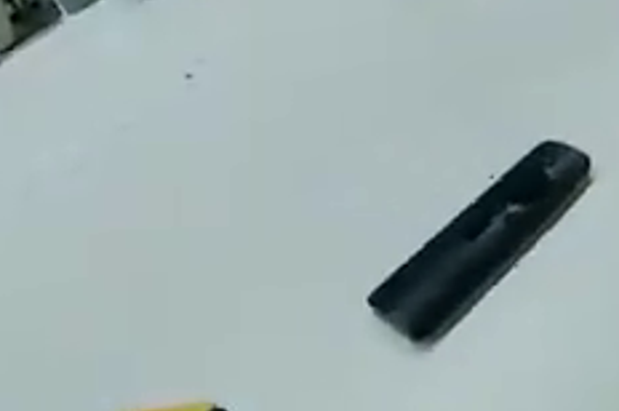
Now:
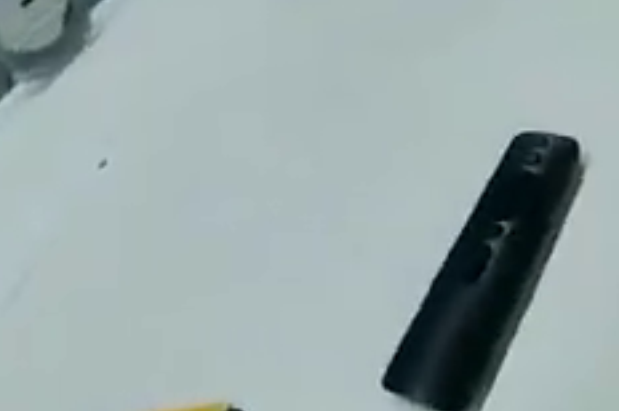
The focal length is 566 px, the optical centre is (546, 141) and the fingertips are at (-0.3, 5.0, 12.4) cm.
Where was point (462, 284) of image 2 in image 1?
[462, 239]
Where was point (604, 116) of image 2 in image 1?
out of view
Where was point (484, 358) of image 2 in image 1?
[460, 302]
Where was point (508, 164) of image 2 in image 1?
[528, 161]
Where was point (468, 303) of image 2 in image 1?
[463, 256]
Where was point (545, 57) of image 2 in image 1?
[592, 84]
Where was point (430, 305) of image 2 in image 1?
[430, 249]
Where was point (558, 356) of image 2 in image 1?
[521, 318]
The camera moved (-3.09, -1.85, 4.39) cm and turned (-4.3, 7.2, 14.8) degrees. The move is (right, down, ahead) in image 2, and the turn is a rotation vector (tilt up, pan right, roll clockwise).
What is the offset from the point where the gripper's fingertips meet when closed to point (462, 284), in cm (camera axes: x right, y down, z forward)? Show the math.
In image 1: (462, 239)
Lens distortion: small
Without the rotation = (462, 239) rotated by (4.3, -7.2, -14.8) degrees = (413, 226)
Parallax in y = 226 - 284 = -58 px
Pixels from centre = 226 - 141 = 85 px
Depth = (focal length · move down - pixels from centre · move ahead) / parallax = (566 · (-1.85) - 85 · 4.39) / (-58) = (-1047.1 - 373.15) / (-58) = -1420.25 / (-58) = 24.5 cm
Right of the camera ≈ -3.7 cm
Down from the camera ≈ 6.4 cm
Offset = (right, down, depth) - fingertips = (-3.7, 6.4, 24.5) - (-0.3, 5.0, 12.4) = (-3.4, 1.4, 12.1) cm
If I closed now, would that point be between the fingertips? no
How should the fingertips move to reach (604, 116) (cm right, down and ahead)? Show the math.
In image 1: out of view, so can't triangulate
Estimated depth ≈ 32.0 cm
Right of the camera = (x - centre x) · depth / focal length = (604 - 546) · 32.0 / 566 = 3.3 cm
Down from the camera = (y - centre y) · depth / focal length = (116 - 141) · 32.0 / 566 = -1.4 cm
Offset = (right, down, depth) - fingertips = (3.3, -1.4, 32.0) - (-0.3, 5.0, 12.4) = (3.6, -6.4, 19.6) cm
If I closed now, would that point be between the fingertips? no
